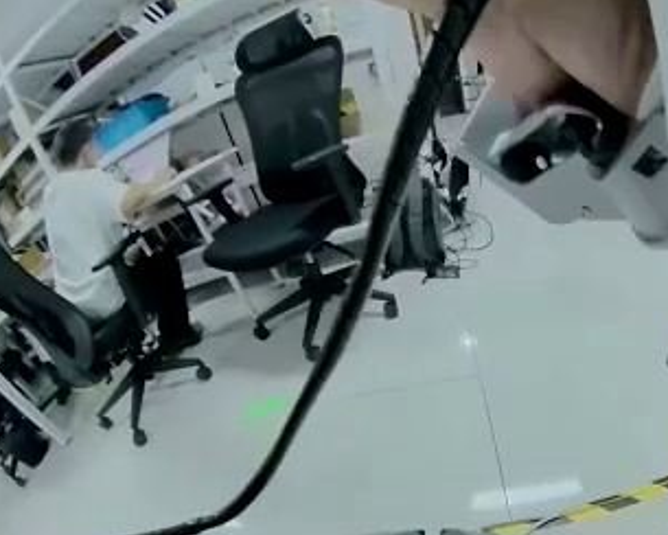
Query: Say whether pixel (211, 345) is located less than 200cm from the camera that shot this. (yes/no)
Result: Yes.
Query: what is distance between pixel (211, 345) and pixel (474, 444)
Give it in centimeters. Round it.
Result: It comes to 126cm.
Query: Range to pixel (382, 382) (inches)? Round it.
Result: Around 37in.
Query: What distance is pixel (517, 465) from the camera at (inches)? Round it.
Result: Approximately 22in.
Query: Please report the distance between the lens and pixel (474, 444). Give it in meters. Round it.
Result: Pixel (474, 444) sits about 0.66m away.
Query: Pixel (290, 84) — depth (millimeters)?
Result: Pixel (290, 84) sits about 1197mm away.
